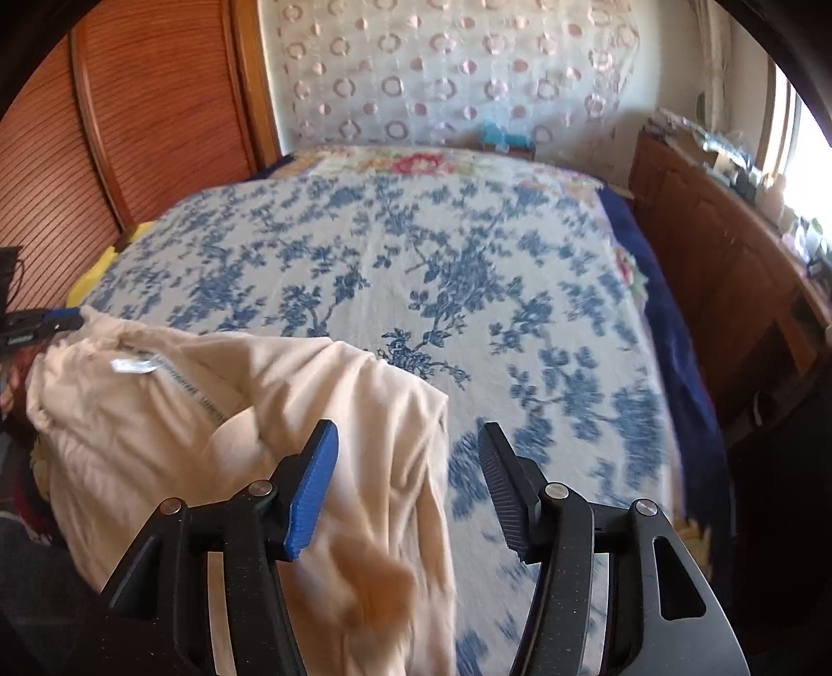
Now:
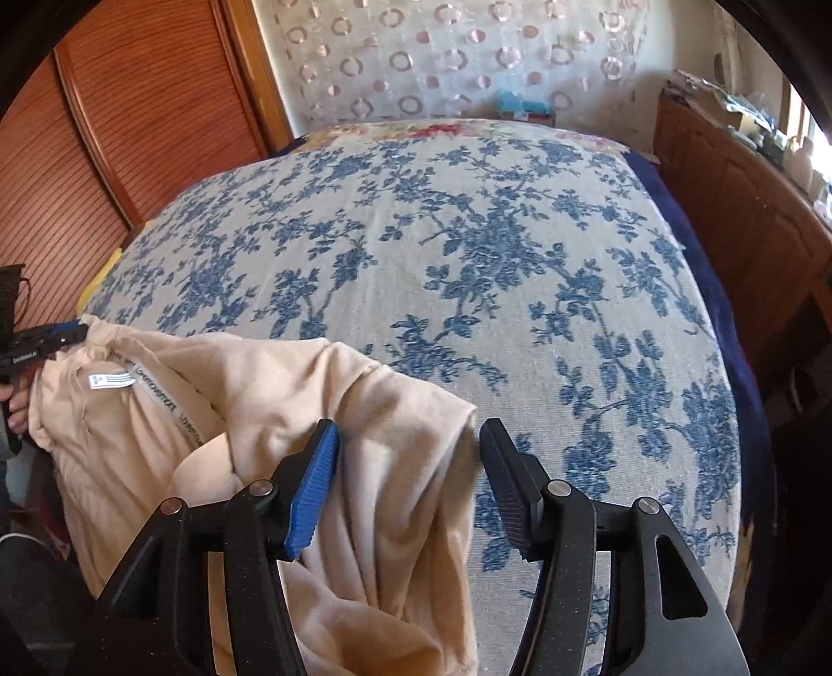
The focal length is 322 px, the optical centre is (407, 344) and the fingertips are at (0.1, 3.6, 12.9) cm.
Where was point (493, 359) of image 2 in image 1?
[460, 364]
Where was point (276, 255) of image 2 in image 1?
[282, 271]
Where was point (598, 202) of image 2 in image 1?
[556, 243]
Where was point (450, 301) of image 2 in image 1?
[428, 319]
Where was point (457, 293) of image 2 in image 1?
[434, 313]
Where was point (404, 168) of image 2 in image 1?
[393, 203]
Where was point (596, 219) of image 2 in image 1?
[552, 257]
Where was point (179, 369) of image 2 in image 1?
[202, 360]
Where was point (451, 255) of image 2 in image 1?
[430, 282]
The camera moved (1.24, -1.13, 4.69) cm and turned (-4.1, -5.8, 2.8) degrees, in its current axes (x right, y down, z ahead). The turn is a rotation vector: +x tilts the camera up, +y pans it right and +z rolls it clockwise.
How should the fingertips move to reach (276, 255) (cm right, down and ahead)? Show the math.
In image 1: (282, 271)
Lens distortion: small
With the camera's turn undone = (282, 271) rotated by (4.1, 5.8, -2.8) degrees = (312, 255)
Disparity in x = 312 - 276 = 36 px
Pixels from centre = 312 - 407 = -95 px
Depth = (focal length * move right - pixels from centre * move ahead) / disparity = (322 * 1.24 - (-95) * 4.69) / 36 = (399.28 - (-445.55)) / 36 = 844.83 / 36 = 23.5 cm
Right of the camera ≈ -10.4 cm
Down from the camera ≈ -7.2 cm
Offset = (right, down, depth) - fingertips = (-10.4, -7.2, 23.5) - (0.1, 3.6, 12.9) = (-10.5, -10.8, 10.6) cm
Would the fingertips close on that exact spot? no
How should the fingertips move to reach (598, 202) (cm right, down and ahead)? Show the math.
In image 1: (556, 243)
Lens distortion: too large to triangulate
Estimated depth ≈ 21.2 cm
Right of the camera ≈ 15.8 cm
Down from the camera ≈ -11.7 cm
Offset = (right, down, depth) - fingertips = (15.8, -11.7, 21.2) - (0.1, 3.6, 12.9) = (15.7, -15.3, 8.3) cm
Would the fingertips close on that exact spot? no
